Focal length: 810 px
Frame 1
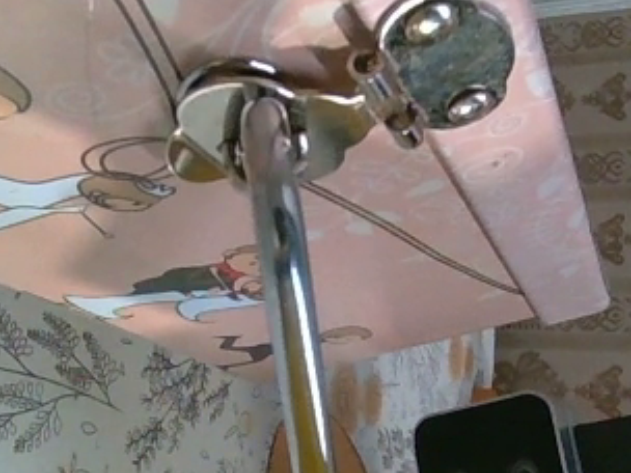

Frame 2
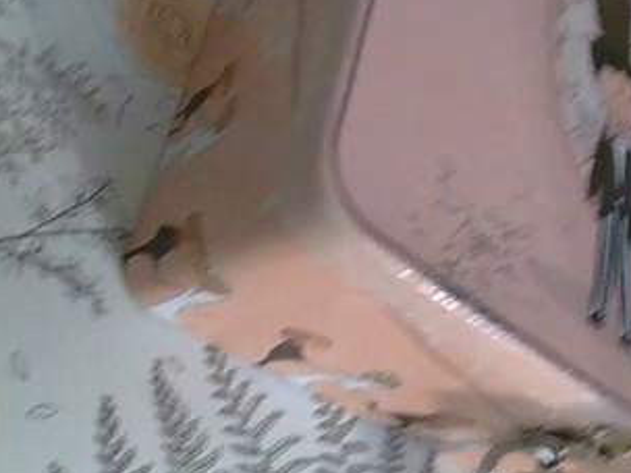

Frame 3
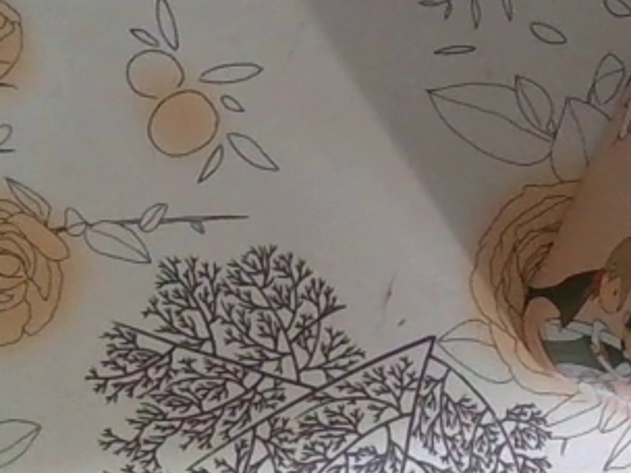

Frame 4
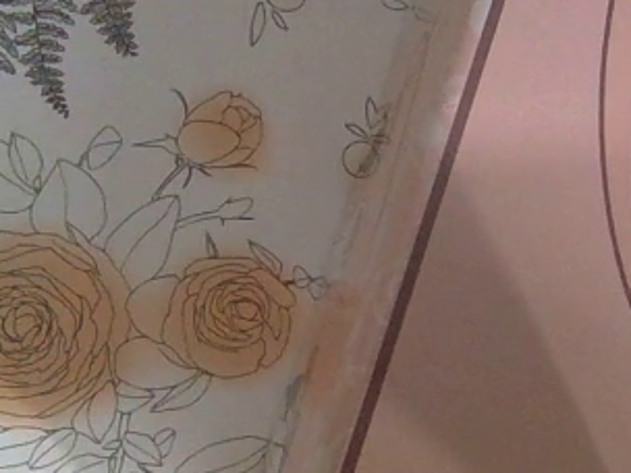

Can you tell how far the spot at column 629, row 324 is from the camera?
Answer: It's roughly 9.0cm from the lens.
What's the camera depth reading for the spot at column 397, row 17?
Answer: It's roughly 18.8cm from the lens.
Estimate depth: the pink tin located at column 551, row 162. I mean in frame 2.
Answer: The pink tin located at column 551, row 162 sits about 20.7cm away.
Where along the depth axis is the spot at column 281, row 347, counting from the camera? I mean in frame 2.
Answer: Estimated at 21.7cm.
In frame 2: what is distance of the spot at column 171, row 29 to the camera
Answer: Its depth is about 24.8cm.
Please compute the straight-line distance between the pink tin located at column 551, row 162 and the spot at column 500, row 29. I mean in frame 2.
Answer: ~3.6cm
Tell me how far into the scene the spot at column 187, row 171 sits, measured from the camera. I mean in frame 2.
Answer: The camera is 20.9cm from the spot at column 187, row 171.
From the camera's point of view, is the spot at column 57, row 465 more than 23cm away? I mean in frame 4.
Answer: no
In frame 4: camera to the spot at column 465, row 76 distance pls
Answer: 9.1cm from the camera.
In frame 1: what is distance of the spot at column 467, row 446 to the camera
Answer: Maybe 21.6cm.
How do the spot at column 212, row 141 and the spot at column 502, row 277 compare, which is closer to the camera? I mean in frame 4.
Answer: Should be the spot at column 502, row 277.
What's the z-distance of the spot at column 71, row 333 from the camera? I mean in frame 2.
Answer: Looks like 20.3cm.
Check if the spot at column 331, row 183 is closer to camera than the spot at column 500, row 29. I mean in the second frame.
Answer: yes
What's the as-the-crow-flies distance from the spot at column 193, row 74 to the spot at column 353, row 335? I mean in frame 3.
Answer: It comes to 5.5cm.
